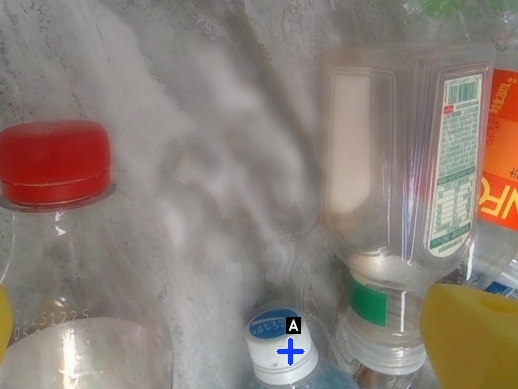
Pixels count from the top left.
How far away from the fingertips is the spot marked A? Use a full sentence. The gap from the gripper tips to the spot marked A is around 11.4 cm.
